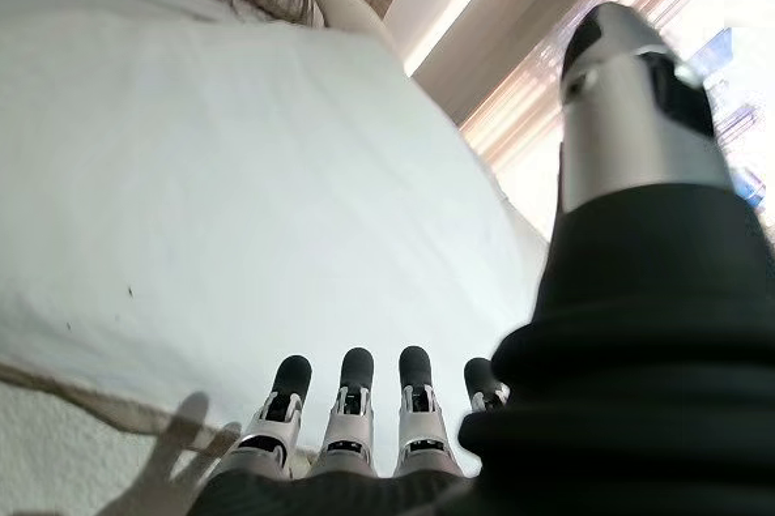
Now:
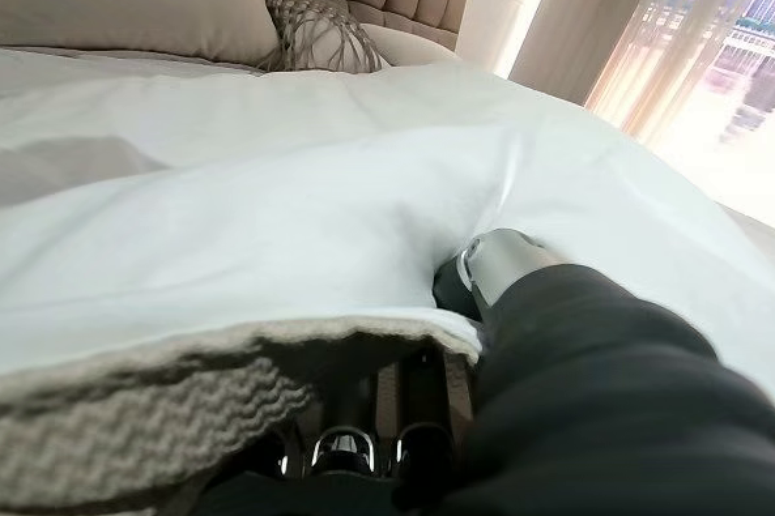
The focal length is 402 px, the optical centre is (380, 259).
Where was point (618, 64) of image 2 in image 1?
[511, 85]
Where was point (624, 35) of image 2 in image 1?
[522, 62]
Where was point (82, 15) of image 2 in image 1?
out of view
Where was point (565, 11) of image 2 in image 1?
[486, 20]
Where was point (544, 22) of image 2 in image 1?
[467, 22]
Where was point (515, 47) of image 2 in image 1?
[438, 34]
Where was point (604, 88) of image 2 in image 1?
[495, 101]
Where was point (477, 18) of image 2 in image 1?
out of view
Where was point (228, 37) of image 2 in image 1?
out of view
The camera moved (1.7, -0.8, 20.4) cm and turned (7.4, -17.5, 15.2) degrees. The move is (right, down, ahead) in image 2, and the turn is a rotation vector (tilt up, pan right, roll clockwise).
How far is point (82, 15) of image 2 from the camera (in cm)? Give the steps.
Match in image 1: out of view, so can't triangulate
Depth by eye ≈ 70.7 cm
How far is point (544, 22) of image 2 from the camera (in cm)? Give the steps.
Match in image 1: (467, 22)
Lens distortion: small
Without the rotation = (467, 22) rotated by (-7.4, 17.5, -15.2) degrees = (532, 39)
Disparity in y = 39 - 22 = 17 px
Pixels from centre = 39 - 259 = -220 px
Depth = (focal length * move down - pixels from centre * move ahead) / disparity = (402 * (-0.8) - (-220) * 20.4) / 17 = (-321.6 - (-4488)) / 17 = 4166.4 / 17 = 245.1 cm
